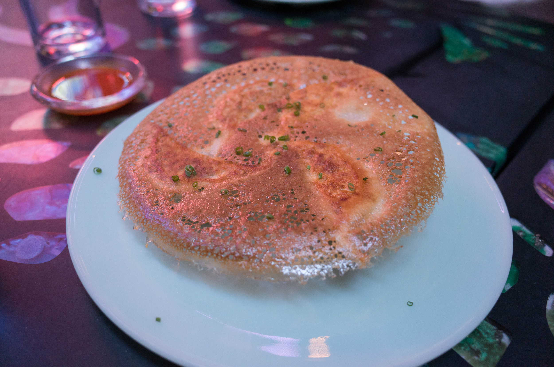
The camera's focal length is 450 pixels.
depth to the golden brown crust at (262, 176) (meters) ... 0.239
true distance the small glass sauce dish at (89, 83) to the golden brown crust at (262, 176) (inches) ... 7.7
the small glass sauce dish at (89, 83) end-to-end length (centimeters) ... 9.0
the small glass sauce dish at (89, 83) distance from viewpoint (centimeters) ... 35.5
